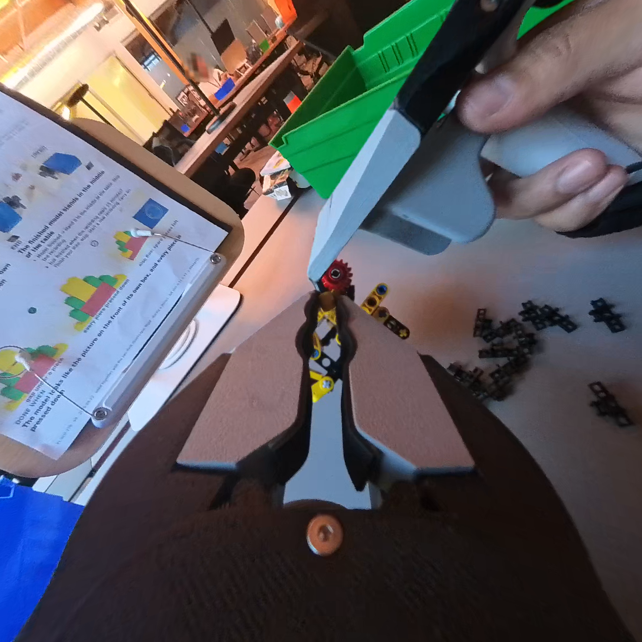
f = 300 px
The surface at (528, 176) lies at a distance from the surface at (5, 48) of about seven hundred twenty-seven centimetres.
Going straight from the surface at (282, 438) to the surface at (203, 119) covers six hundred twenty-seven centimetres.
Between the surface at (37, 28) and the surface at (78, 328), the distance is seven hundred twenty-five centimetres.
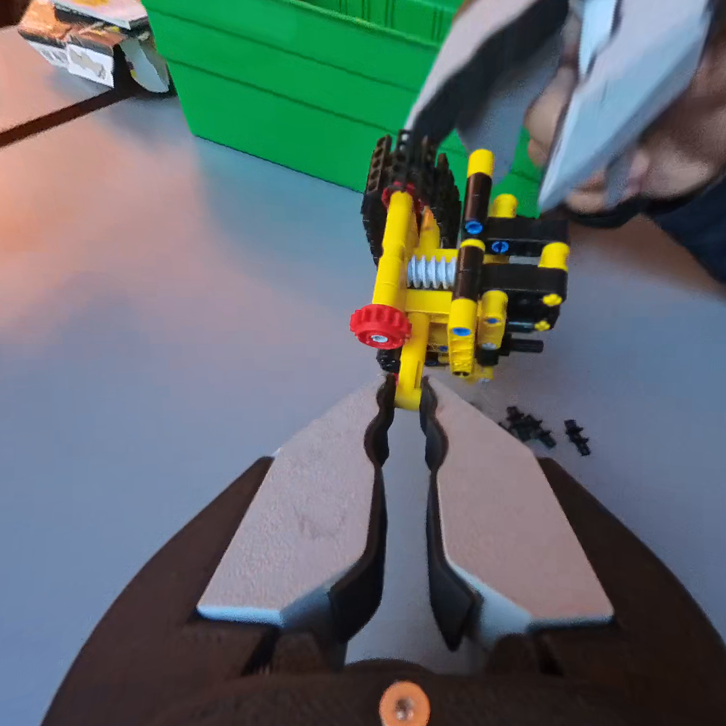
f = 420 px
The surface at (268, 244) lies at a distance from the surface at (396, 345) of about twenty centimetres.
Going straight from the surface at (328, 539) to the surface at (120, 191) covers thirty-three centimetres.
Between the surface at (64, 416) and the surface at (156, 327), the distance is six centimetres.
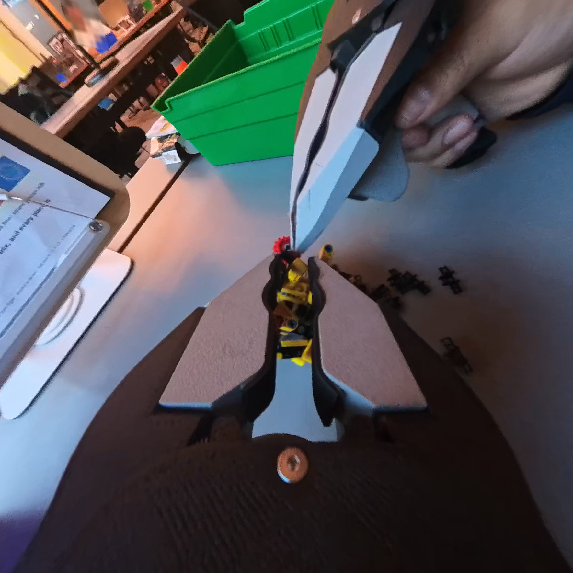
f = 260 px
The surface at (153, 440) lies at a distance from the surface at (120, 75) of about one hundred ninety-five centimetres.
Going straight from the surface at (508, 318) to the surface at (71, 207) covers forty centimetres.
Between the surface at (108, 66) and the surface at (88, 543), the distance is two hundred twenty-five centimetres.
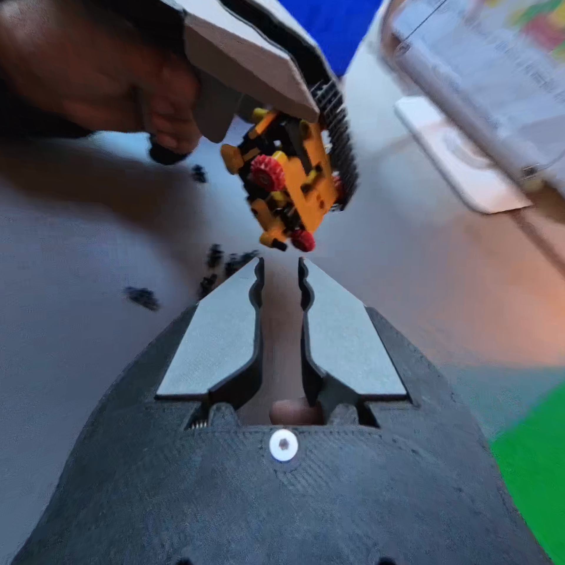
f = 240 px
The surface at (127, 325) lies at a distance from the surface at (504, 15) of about forty-three centimetres.
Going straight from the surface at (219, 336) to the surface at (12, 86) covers twenty-three centimetres.
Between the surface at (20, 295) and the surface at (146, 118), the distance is fifteen centimetres.
